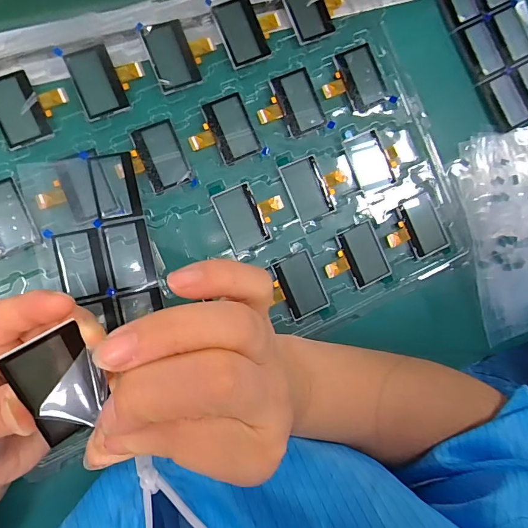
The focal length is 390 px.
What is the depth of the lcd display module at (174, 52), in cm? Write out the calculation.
Edge pixels: (158, 23), (182, 88)
Actual size ≈ 4.9 cm
Size in the image = √((182 - 158)² + (88 - 23)²) = 69 px
Depth = focal length × actual size / size in the image = 390 × 4.9 / 69 = 27.7 cm
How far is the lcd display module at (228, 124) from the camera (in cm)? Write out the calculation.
Edge pixels: (218, 99), (243, 158)
Actual size ≈ 4.7 cm
Size in the image = √((243 - 218)² + (158 - 99)²) = 64 px
Depth = focal length × actual size / size in the image = 390 × 4.7 / 64 = 28.6 cm
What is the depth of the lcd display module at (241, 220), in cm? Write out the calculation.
Edge pixels: (228, 188), (255, 248)
Actual size ≈ 4.8 cm
Size in the image = √((255 - 228)² + (248 - 188)²) = 66 px
Depth = focal length × actual size / size in the image = 390 × 4.8 / 66 = 28.4 cm
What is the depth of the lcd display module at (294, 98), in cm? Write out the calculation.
Edge pixels: (287, 73), (309, 132)
Actual size ≈ 4.7 cm
Size in the image = √((309 - 287)² + (132 - 73)²) = 63 px
Depth = focal length × actual size / size in the image = 390 × 4.7 / 63 = 29.1 cm
